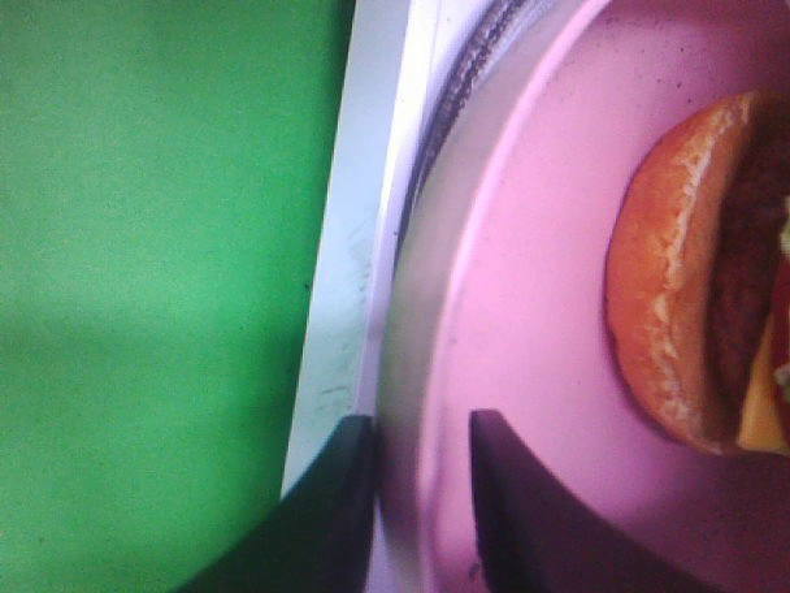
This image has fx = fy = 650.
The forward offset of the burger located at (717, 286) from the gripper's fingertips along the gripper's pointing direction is 3 inches.
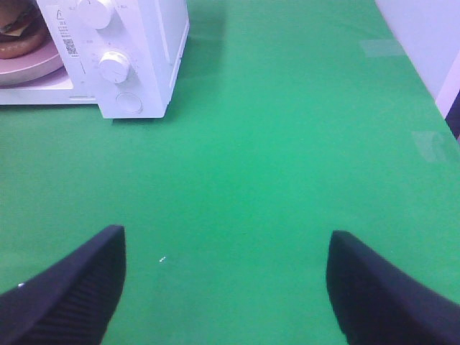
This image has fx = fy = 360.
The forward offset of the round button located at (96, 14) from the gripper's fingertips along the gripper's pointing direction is 13 inches.
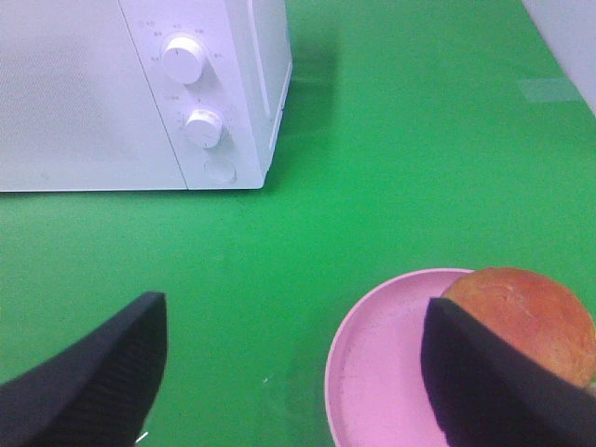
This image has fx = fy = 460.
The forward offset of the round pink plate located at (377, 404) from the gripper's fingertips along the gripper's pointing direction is 7 inches.
